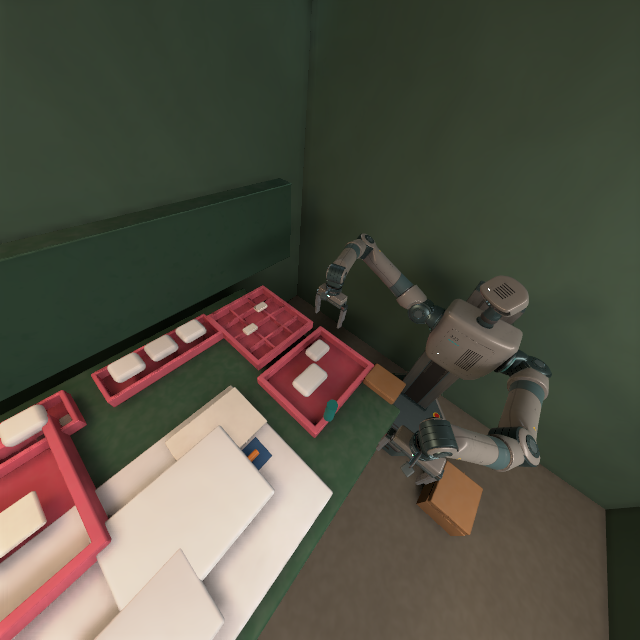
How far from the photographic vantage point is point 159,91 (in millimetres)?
1010

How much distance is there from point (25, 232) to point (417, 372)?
2.039m

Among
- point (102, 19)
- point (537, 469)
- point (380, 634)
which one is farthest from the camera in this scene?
point (537, 469)

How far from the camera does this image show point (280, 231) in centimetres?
178.7

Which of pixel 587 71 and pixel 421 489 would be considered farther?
pixel 421 489

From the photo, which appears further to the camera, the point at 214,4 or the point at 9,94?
the point at 214,4

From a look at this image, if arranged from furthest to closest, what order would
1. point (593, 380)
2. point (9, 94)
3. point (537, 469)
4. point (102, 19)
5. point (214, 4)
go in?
point (537, 469) > point (593, 380) > point (214, 4) > point (102, 19) > point (9, 94)

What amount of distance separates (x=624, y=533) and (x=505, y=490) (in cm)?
63.6

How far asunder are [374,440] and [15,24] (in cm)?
189.0

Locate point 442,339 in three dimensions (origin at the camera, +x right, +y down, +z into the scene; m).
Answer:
(0.566, 0.090, 1.099)

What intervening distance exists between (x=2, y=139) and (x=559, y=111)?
79.05 inches

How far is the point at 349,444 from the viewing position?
42.81 inches

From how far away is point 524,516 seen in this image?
158.0 centimetres

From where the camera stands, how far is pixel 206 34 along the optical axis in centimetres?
102.4

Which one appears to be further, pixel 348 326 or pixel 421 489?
pixel 348 326

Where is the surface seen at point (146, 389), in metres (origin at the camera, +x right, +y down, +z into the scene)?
(-0.841, 0.337, 1.153)

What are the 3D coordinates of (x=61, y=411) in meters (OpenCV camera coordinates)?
(-1.128, 0.399, 1.038)

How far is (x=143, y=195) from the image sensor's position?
3.815 ft

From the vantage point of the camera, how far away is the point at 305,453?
1.043 meters

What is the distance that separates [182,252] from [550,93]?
176.3 centimetres

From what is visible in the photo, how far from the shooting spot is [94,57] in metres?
0.840

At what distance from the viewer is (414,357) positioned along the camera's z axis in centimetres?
209.1

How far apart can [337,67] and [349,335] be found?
195.3cm
